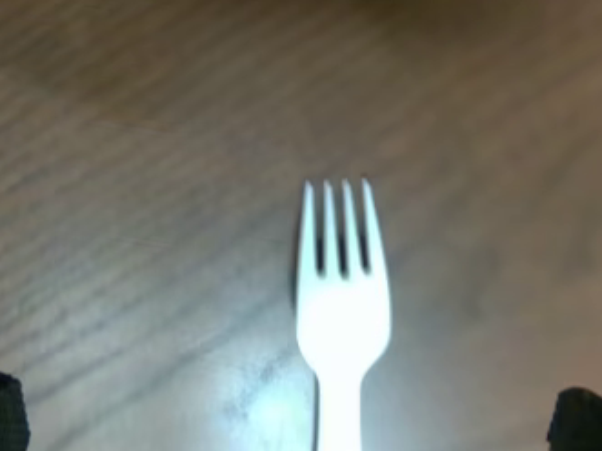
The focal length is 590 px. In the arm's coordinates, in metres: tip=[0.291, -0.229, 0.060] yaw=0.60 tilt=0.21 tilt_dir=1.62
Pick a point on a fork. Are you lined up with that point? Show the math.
Fork: at (342, 284)
Spot straight below the gripper: (253, 274)
Gap right in the picture ≈ 0.024 m
Gap up in the picture ≈ -0.003 m
Picture right, in the arm's axes = (cos(yaw), sin(yaw)) = (cos(0.60), sin(0.60)) = (0.825, 0.565)
Picture up, in the arm's axes = (-sin(yaw), cos(yaw)) = (-0.565, 0.825)
Move = gap right × picture right + gap up × picture up = 0.024 × (0.825, 0.565) + (-0.003) × (-0.565, 0.825) = (0.021, 0.011) m
New position = tip + move = (0.291, -0.229) + (0.021, 0.011) = (0.312, -0.218) m
Length of the move = √(0.021² + 0.011²) = 0.024 m
Lined up (within 0.02 m)? 0.024 ≥ 0.02, so no
